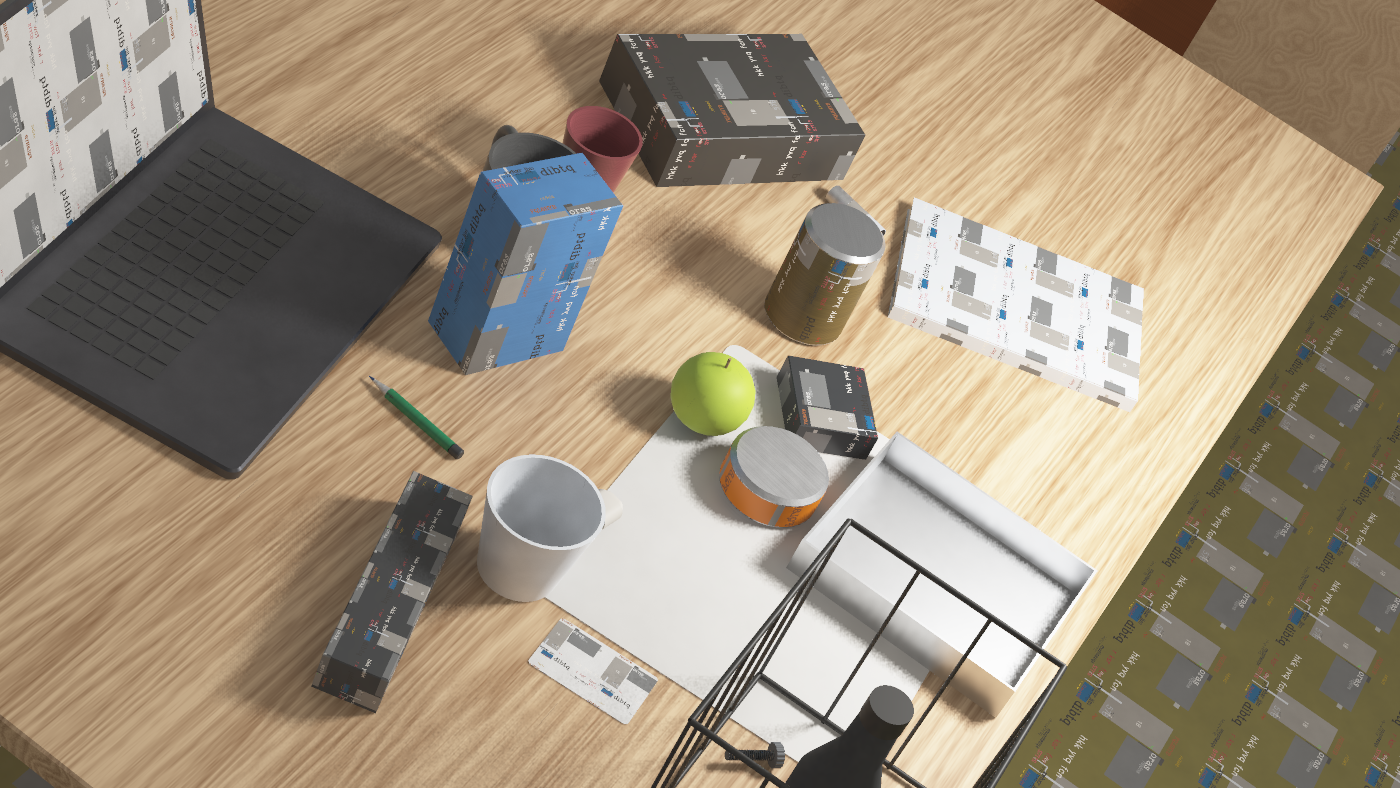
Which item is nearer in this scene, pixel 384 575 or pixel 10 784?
pixel 384 575

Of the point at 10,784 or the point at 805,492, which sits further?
the point at 10,784

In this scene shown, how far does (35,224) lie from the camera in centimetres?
169.9

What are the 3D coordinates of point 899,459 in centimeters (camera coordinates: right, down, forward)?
(16.8, 5.5, 188.5)

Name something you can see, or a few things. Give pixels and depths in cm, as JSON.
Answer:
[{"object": "laptop", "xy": [174, 234], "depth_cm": 178.5}, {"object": "bolt", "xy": [768, 755], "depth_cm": 162.4}]

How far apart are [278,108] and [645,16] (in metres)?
0.438

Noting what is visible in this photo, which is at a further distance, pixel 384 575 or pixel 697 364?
pixel 697 364

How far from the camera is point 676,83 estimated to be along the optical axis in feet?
6.778

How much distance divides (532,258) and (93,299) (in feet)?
1.104

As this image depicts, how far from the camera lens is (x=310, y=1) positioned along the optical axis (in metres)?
2.067

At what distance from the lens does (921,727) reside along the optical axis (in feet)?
5.606

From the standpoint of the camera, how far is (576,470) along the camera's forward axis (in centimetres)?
166.0

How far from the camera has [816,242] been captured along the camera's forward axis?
1.897 metres

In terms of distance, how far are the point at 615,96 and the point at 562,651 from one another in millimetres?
657

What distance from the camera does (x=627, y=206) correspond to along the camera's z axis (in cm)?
201.7

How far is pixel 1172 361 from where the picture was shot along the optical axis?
2128 millimetres

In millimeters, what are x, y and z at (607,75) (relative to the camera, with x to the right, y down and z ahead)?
(-87, -301, 2113)

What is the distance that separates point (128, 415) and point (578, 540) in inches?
13.54
